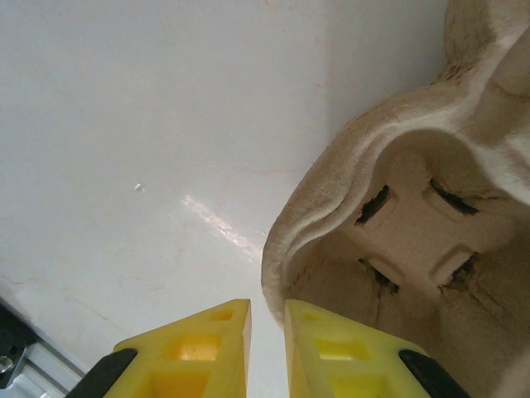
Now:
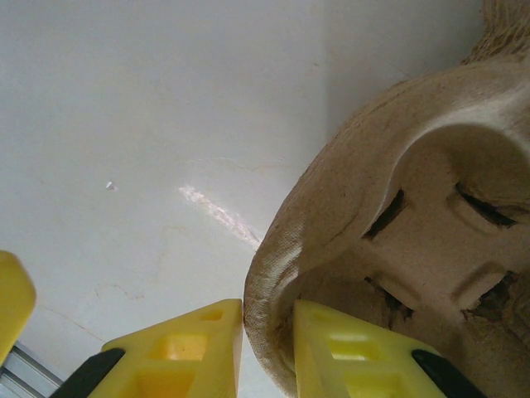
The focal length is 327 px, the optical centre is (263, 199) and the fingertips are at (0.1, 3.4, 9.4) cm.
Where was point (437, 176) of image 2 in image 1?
[415, 173]
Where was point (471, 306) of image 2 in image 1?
[445, 281]
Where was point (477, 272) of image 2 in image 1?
[449, 252]
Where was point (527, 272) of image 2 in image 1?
[489, 252]
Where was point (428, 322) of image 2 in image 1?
[412, 298]
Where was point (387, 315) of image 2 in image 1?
[377, 289]
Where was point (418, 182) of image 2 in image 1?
[400, 179]
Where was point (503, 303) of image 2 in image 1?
[470, 277]
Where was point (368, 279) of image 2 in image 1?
[361, 260]
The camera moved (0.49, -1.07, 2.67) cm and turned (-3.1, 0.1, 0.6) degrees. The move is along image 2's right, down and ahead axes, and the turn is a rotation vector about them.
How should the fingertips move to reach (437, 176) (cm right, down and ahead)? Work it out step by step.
Same point in image 1: (415, 173)
Lens distortion: small
Corrected for the turn = (415, 173) rotated by (3.1, -0.1, -0.6) degrees = (415, 154)
Disparity in x = 415 - 437 = -22 px
Pixels from centre = 415 - 263 = 152 px
Depth = (focal length * move right - pixels from centre * move ahead) / disparity = (327 * 0.49 - 152 * 2.67) / (-22) = (160.23 - 405.84) / (-22) = -245.61 / (-22) = 11.2 cm
Right of the camera = (x - centre x) * depth / focal length = (437 - 263) * 11.2 / 327 = 6.0 cm
Down from the camera = (y - centre y) * depth / focal length = (176 - 199) * 11.2 / 327 = -0.8 cm
Offset = (right, down, depth) - fingertips = (6.0, -0.8, 11.2) - (0.1, 3.4, 9.4) = (5.9, -4.2, 1.8) cm
Would closing now pinch that exact spot? no
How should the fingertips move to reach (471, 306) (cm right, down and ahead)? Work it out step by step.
Same point in image 1: (445, 281)
Lens distortion: small
Corrected for the turn = (445, 281) rotated by (3.1, -0.1, -0.6) degrees = (443, 260)
Disparity in y = 260 - 306 = -46 px
Pixels from centre = 260 - 199 = 61 px
Depth = (focal length * move down - pixels from centre * move ahead) / disparity = (327 * (-1.07) - 61 * 2.67) / (-46) = (-349.89 - 162.87) / (-46) = -512.76 / (-46) = 11.1 cm
Right of the camera = (x - centre x) * depth / focal length = (471 - 263) * 11.1 / 327 = 7.1 cm
Down from the camera = (y - centre y) * depth / focal length = (306 - 199) * 11.1 / 327 = 3.6 cm
Offset = (right, down, depth) - fingertips = (7.1, 3.6, 11.1) - (0.1, 3.4, 9.4) = (7.0, 0.2, 1.7) cm
Would closing now pinch that exact spot? no
